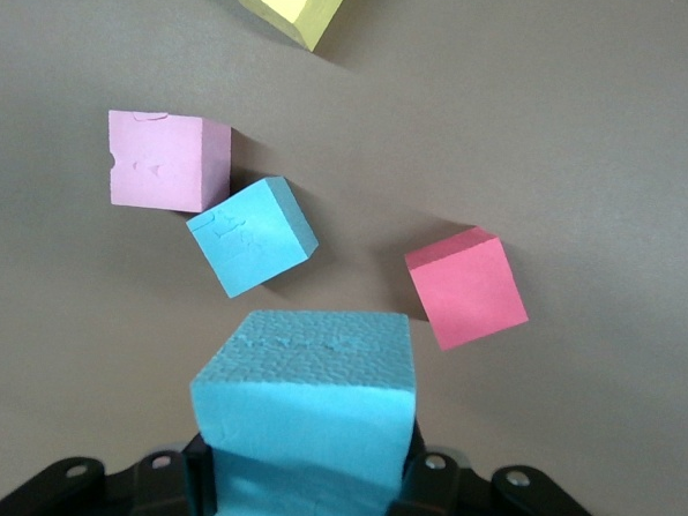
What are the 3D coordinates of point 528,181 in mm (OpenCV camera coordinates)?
(134, -55, 326)

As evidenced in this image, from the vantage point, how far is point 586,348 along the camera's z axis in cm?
34.5

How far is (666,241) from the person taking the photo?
1.065 ft

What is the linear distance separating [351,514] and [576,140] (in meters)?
0.30

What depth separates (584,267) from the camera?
334 mm

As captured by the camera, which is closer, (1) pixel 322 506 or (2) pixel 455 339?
(1) pixel 322 506

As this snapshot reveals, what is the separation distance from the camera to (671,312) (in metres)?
0.33

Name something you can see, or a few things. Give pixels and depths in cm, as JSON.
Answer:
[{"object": "red cube", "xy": [466, 289], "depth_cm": 28.4}, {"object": "light blue cube", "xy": [306, 413], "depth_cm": 11.4}, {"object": "pink cube", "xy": [164, 159], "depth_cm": 28.6}]

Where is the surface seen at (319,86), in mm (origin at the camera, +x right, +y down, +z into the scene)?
(-18, -125, 326)

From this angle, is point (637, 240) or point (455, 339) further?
point (637, 240)

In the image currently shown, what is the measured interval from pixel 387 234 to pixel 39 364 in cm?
32.6

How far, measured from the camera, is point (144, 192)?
0.29 metres

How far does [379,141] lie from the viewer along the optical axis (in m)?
0.33

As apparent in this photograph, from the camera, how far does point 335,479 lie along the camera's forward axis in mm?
119

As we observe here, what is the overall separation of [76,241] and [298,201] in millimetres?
189

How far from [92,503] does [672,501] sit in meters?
0.45

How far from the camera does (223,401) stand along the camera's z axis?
117 mm

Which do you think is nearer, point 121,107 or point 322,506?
point 322,506
